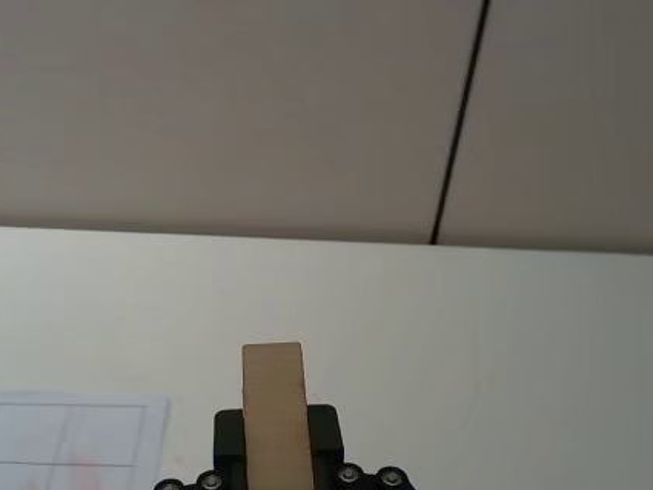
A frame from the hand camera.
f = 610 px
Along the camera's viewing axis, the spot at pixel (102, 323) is 35.3 centimetres out.
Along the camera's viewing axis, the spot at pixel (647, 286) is 41.1 centimetres out.
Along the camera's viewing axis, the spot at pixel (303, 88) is 37.8 centimetres out.
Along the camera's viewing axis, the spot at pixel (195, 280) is 38.4 centimetres out.
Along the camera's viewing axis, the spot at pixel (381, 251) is 42.1 centimetres out.
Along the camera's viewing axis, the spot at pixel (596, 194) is 42.9 centimetres out.
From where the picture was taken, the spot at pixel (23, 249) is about 39.4 centimetres away.
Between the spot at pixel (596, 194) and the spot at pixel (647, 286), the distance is 6.9 centimetres.
